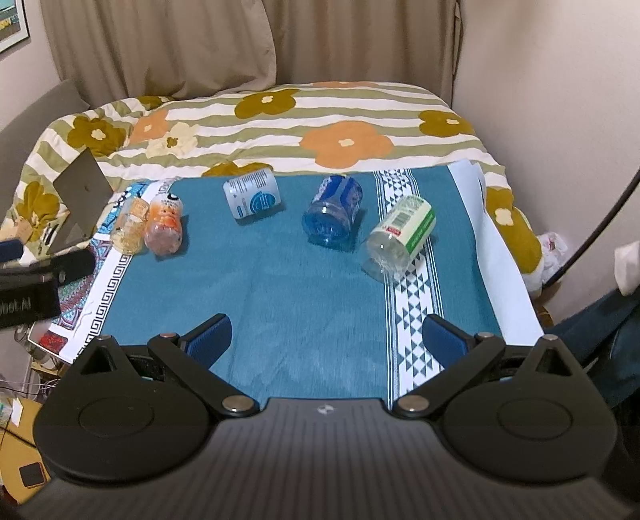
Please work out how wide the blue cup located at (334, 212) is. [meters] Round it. 0.07 m
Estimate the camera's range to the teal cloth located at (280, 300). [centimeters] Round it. 36 cm
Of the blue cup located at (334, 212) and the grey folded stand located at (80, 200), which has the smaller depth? the blue cup
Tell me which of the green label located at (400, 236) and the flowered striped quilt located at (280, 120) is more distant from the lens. the flowered striped quilt
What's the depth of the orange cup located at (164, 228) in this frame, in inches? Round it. 15 in
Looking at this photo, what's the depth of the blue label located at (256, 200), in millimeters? 430 mm
